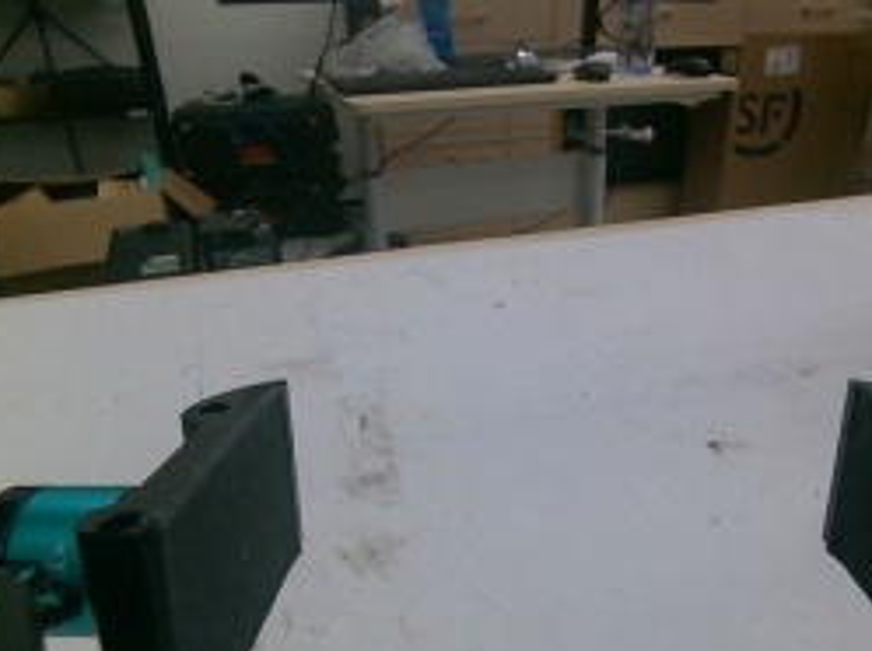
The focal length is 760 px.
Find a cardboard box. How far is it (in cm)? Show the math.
Position in the image: (779, 134)
Edge pixels: (691, 122), (866, 122)
Size in the image = 866 − 691 = 175 px
Actual size ≈ 57.6 cm
Depth = focal length × actual size ÷ size in the image = 760 × 57.6 ÷ 175 = 250.1 cm
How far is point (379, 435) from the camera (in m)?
0.278
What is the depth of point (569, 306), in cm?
38.2
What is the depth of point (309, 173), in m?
2.491
